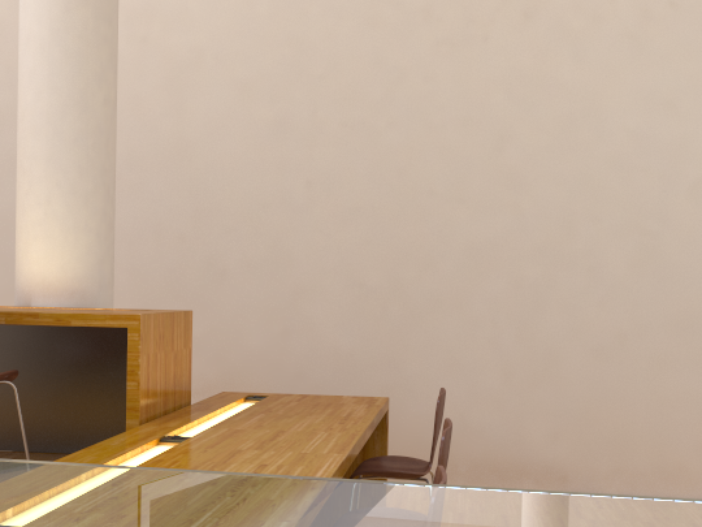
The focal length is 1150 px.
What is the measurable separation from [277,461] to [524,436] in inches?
133

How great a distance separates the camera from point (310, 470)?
9.88 ft

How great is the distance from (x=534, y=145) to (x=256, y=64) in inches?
63.3

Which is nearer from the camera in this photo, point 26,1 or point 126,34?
point 26,1

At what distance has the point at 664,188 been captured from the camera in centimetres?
628

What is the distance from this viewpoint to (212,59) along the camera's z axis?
258 inches

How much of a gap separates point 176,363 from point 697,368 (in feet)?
10.2

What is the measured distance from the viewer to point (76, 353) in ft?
15.5

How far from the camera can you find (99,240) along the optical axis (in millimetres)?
4898

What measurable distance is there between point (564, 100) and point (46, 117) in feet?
9.46

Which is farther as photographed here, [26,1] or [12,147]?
[12,147]

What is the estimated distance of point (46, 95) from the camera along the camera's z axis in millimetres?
4821

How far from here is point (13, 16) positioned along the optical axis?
21.9ft

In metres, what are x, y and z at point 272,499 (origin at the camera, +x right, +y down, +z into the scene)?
(-0.13, 0.39, 1.88)

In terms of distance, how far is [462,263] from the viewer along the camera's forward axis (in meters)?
6.37

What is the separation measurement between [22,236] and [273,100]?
2062mm

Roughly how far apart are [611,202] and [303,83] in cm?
181

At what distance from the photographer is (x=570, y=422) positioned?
6293mm

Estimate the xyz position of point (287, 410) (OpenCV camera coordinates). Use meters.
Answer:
(-0.25, 0.57, 4.48)

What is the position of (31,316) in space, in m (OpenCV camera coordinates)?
(-1.12, 0.19, 3.99)

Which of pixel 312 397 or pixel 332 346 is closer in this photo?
pixel 312 397
